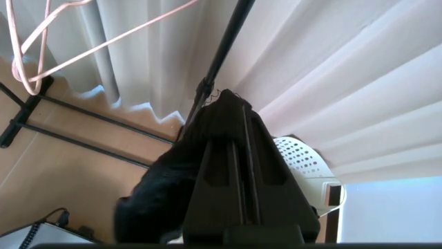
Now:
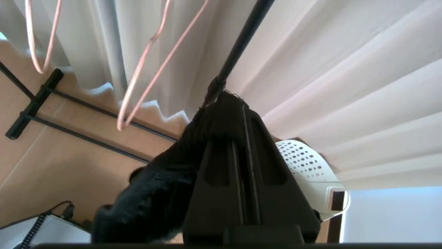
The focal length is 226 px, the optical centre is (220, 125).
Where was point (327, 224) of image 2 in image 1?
[325, 219]
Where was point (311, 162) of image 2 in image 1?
[306, 158]
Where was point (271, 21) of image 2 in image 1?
[259, 19]
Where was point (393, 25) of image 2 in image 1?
[379, 19]
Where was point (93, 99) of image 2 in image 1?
[85, 103]
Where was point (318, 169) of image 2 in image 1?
[314, 164]
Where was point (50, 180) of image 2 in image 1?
[44, 187]
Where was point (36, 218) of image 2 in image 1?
[30, 227]
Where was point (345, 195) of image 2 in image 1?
[342, 189]
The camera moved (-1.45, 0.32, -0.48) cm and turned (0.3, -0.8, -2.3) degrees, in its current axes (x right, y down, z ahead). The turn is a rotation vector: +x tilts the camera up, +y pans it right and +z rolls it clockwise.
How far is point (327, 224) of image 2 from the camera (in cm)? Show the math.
Match in image 1: (325, 219)
Lens distortion: small
Corrected for the turn = (325, 219) rotated by (-0.3, 0.8, 2.3) degrees = (325, 225)
Parallax in x = 325 - 327 = -2 px, too small to triangulate
Depth by eye ≈ 139.8 cm
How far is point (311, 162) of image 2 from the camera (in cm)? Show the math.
Match in image 1: (306, 158)
Lens distortion: small
Corrected for the turn = (306, 158) rotated by (-0.3, 0.8, 2.3) degrees = (308, 163)
Parallax in x = 308 - 311 = -3 px, too small to triangulate
Depth by eye ≈ 119.8 cm
